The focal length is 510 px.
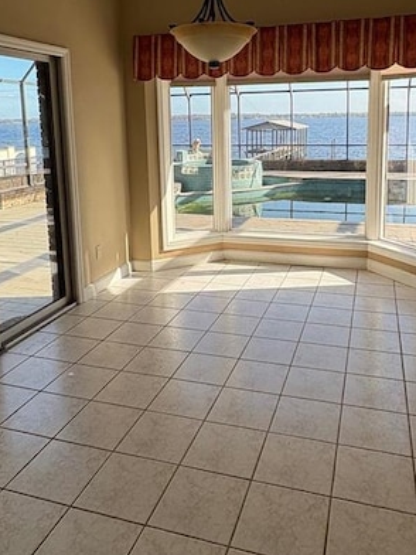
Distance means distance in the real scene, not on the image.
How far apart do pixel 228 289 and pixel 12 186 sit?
6.41 feet

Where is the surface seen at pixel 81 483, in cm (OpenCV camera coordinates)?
(-52, 82, 232)

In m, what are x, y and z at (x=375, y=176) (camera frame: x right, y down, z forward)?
(1.54, -0.95, 4.57)

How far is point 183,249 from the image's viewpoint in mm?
5158

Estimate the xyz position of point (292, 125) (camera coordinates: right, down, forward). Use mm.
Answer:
(814, -1480, 4726)

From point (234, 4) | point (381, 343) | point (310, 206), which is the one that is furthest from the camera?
point (310, 206)

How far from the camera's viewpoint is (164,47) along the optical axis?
13.7 feet

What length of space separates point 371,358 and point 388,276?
1590 mm

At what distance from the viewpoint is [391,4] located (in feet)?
11.8

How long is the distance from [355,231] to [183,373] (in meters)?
2.55

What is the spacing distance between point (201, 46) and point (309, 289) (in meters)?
2.75

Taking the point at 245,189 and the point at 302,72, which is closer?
the point at 302,72

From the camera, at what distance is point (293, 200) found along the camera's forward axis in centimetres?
507

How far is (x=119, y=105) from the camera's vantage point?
4490 mm

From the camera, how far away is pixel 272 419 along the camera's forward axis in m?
2.69

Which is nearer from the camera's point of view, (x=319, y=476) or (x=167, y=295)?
(x=319, y=476)

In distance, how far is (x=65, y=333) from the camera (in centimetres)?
375

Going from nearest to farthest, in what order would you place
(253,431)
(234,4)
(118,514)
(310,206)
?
(118,514)
(253,431)
(234,4)
(310,206)

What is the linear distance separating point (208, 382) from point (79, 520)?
3.52 ft

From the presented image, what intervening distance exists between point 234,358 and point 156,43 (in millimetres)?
2737

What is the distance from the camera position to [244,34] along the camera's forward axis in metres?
2.04

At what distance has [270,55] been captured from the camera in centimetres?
397

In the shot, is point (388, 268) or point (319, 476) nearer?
point (319, 476)
